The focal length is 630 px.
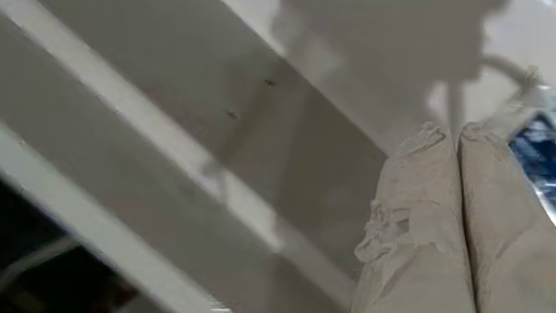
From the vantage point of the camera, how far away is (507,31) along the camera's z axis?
374mm

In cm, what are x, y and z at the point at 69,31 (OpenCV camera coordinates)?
(-9.2, -5.6, 31.1)

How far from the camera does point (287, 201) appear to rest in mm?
325

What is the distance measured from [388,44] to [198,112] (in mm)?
140

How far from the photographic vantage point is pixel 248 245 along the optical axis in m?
0.29

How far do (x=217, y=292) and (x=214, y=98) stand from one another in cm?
12.1

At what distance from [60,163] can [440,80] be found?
0.24m

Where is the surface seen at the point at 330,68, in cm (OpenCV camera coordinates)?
(3.6, -5.8, 42.0)

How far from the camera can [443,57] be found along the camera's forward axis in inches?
15.49

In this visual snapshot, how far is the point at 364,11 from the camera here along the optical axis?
0.40 meters

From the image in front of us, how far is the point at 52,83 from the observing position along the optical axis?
0.930 ft

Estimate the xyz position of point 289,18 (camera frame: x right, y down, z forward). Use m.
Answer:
(0.009, -0.089, 0.417)

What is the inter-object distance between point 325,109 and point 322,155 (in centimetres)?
5.3

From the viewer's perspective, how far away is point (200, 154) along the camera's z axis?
31.0 centimetres

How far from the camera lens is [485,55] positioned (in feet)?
1.26

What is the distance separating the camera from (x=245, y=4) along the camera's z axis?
42.3 cm
